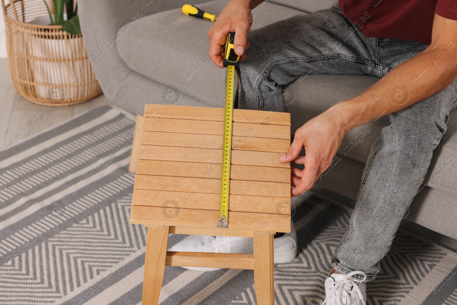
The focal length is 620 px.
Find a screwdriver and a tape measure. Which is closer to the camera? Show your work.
Screwdriver: pixel (198, 13), depth ≈ 155.7 cm
Tape measure: pixel (227, 125), depth ≈ 111.3 cm
Depths: 111.3 < 155.7
Closer: tape measure
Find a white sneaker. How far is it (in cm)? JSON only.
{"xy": [238, 246], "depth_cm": 130.9}
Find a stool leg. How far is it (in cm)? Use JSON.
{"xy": [136, 144], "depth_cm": 153.5}
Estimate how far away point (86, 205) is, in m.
1.49
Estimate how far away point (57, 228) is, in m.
1.42
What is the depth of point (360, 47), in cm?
135.6
